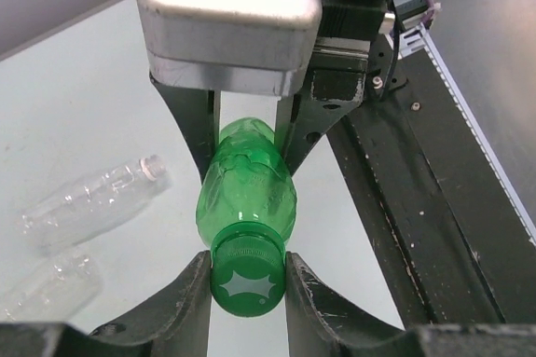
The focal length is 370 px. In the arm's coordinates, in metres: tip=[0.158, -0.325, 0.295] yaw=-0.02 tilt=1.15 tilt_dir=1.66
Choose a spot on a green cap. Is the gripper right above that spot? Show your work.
Green cap: pixel (247, 272)
Going straight down, the gripper lands at: (249, 262)
Error right in the image ≈ 0.001 m
Error up in the image ≈ -0.005 m
Image right, in the arm's axes = (cos(yaw), sin(yaw)) = (cos(-0.02), sin(-0.02)) = (1.000, -0.020)
Image up, in the arm's axes = (-sin(yaw), cos(yaw)) = (0.020, 1.000)
Move = error right * image right + error up * image up = 0.001 * (1.000, -0.020) + (-0.005) * (0.020, 1.000) = (0.001, -0.005) m
Goal = tip + move = (0.158, -0.325) + (0.001, -0.005) = (0.159, -0.330) m
Length of the move = sqrt(0.001^2 + (-0.005)^2) = 0.005 m
Lined up (within 0.02 m)? 0.005 < 0.02, so yes
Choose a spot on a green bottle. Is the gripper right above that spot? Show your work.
Green bottle: pixel (247, 198)
Going straight down, the gripper lands at: (249, 262)
Error right in the image ≈ -0.005 m
Error up in the image ≈ 0.032 m
Image right, in the arm's axes = (cos(yaw), sin(yaw)) = (cos(-0.02), sin(-0.02)) = (1.000, -0.020)
Image up, in the arm's axes = (-sin(yaw), cos(yaw)) = (0.020, 1.000)
Move = error right * image right + error up * image up = -0.005 * (1.000, -0.020) + 0.032 * (0.020, 1.000) = (-0.004, 0.032) m
Goal = tip + move = (0.158, -0.325) + (-0.004, 0.032) = (0.154, -0.293) m
Length of the move = sqrt((-0.004)^2 + 0.032^2) = 0.032 m
Lined up (within 0.02 m)? 0.032 >= 0.02, so no
